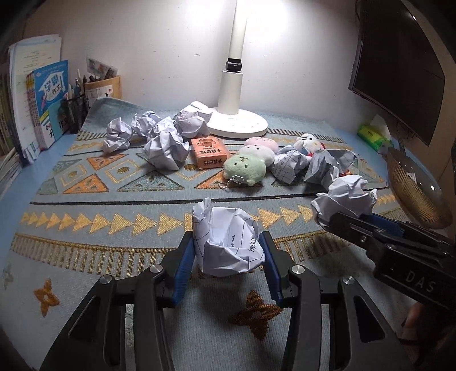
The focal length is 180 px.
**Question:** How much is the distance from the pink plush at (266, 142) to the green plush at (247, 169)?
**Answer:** My estimate is 7.7 centimetres.

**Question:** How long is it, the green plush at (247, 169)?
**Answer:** Roughly 5.1 centimetres at its longest.

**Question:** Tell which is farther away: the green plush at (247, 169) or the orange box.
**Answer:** The orange box is further away.

